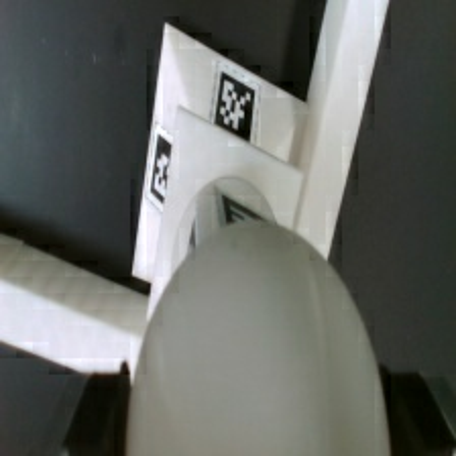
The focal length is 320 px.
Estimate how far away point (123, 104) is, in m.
0.186
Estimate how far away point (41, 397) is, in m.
0.213
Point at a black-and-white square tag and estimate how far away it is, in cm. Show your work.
Pixel: (235, 110)
Endpoints: (214, 100), (254, 105)
Span in pixels = √((254 − 214)² + (105 − 100)²) = 40 px
Actual span ≈ 2.2 cm
Depth = focal length × actual span ÷ span in pixels = 320 × 2.2 ÷ 40 = 17.6 cm
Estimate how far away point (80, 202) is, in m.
0.194
